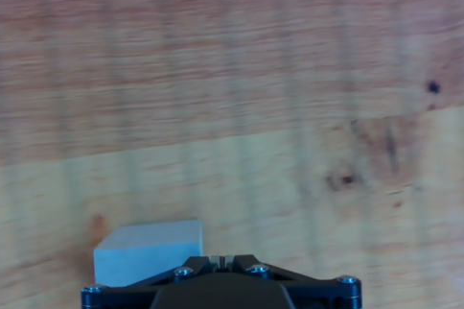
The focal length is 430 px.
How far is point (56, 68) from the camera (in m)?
0.299
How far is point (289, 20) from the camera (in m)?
0.306
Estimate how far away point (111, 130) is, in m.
0.302
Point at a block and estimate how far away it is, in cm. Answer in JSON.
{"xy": [147, 249], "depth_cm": 23.6}
